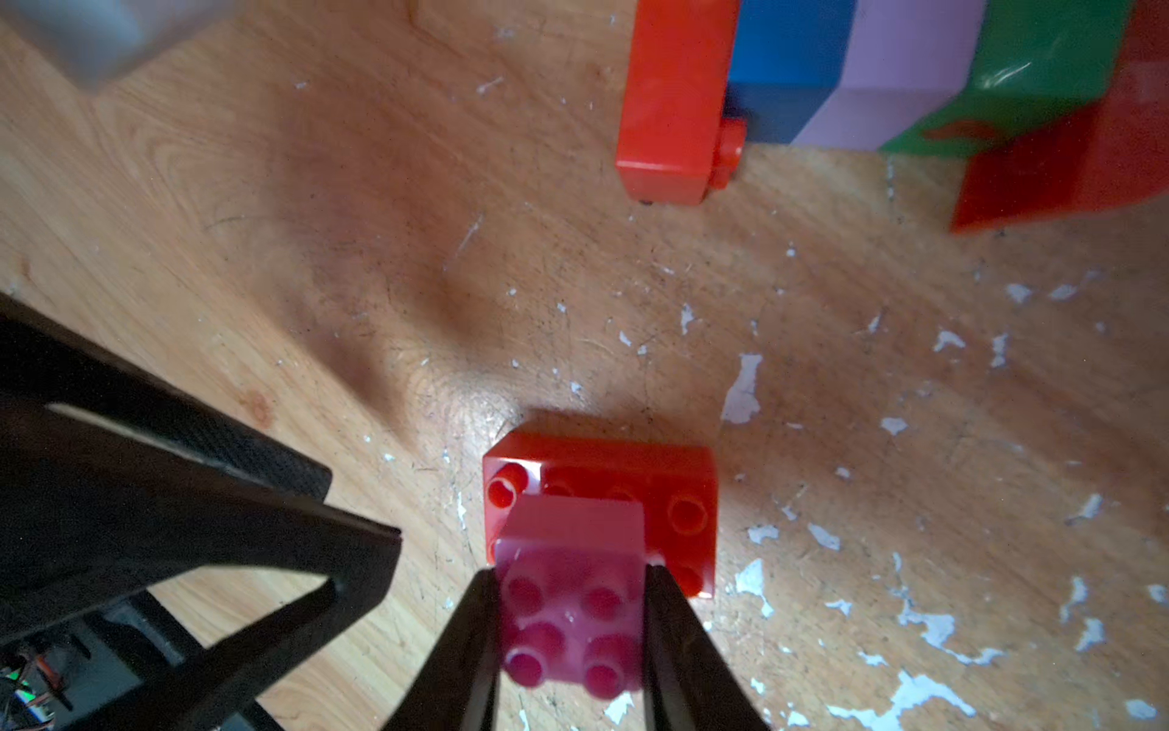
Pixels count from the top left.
Q: How wide do my fingers need to spread to hold the small pink lego brick at 570,549, in mm? Just the number.
A: 28
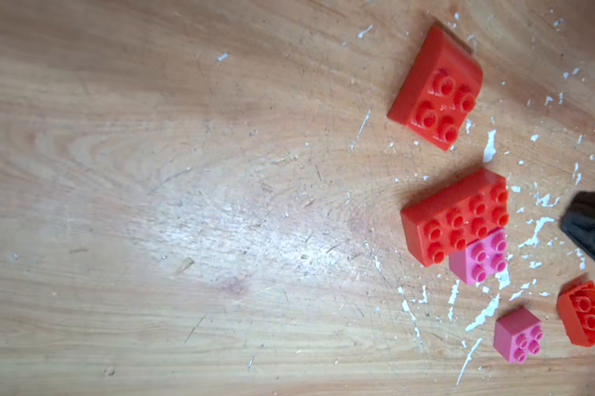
Q: How wide do my fingers need to spread to hold the top red brick at 436,101, in mm? Just the number.
A: 37
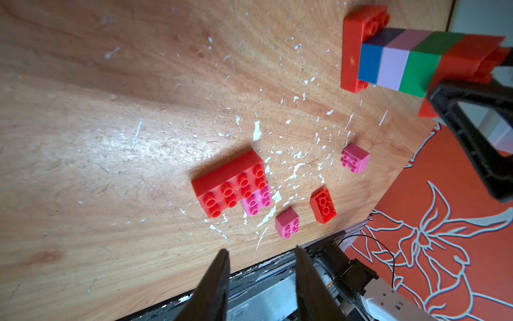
Q: How wide do my fingers need to spread to hold the pink brick at 287,220, in mm? Just the number.
A: 38
